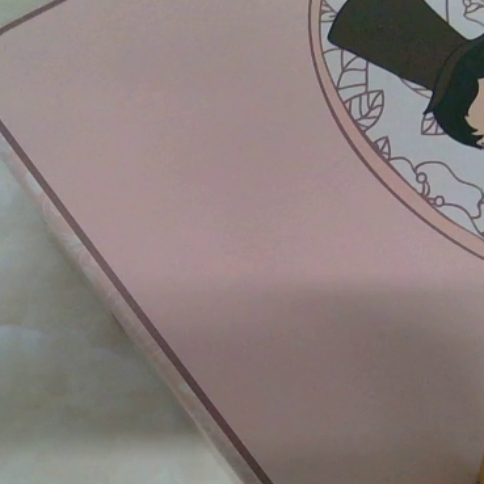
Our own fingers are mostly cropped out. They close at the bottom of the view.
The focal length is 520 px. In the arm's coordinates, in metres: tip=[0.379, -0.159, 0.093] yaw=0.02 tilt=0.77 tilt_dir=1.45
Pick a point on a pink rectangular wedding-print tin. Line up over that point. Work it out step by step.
Pink rectangular wedding-print tin: pixel (345, 185)
Spot straight below the gripper: (182, 457)
Gap right in the image: about 0.029 m
Gap up in the image: about 0.060 m
Image right, in the arm's axes = (cos(yaw), sin(yaw)) = (cos(0.02), sin(0.02)) = (1.000, 0.020)
Image up, in the arm's axes = (-sin(yaw), cos(yaw)) = (-0.020, 1.000)
Move = gap right * image right + gap up * image up = 0.029 * (1.000, 0.020) + 0.060 * (-0.020, 1.000) = (0.028, 0.061) m
Goal = tip + move = (0.379, -0.159) + (0.028, 0.061) = (0.407, -0.098) m
Distance to move = sqrt(0.028^2 + 0.061^2) = 0.067 m
Already lined up (within 0.02 m)? 0.067 >= 0.02, so no
